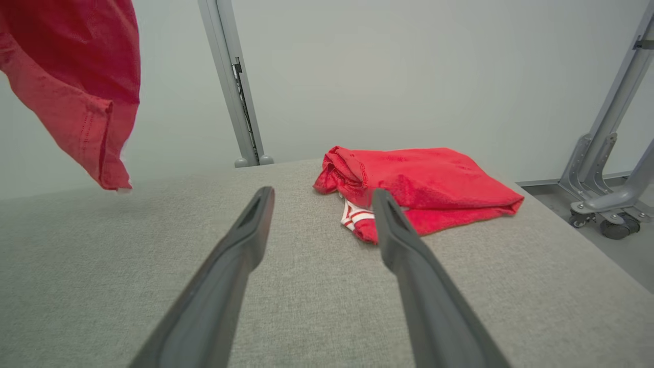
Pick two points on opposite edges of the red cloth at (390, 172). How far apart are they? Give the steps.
Actual span ~ 21.2 cm
Opposite edges: (333, 148), (495, 217)
Span in pixels = sqrt((495 - 333)**2 + (217 - 148)**2) = 176 px
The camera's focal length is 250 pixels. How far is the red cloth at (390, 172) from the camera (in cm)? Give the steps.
Distance from the camera = focal length * actual span / span in pixels = 250 * 21.2 / 176 = 30.1 cm
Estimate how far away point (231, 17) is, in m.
0.53
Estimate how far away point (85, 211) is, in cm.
33.4
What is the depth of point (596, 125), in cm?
71.8
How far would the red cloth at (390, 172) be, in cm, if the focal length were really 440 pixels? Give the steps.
Distance from the camera = focal length * actual span / span in pixels = 440 * 21.2 / 176 = 53.0 cm
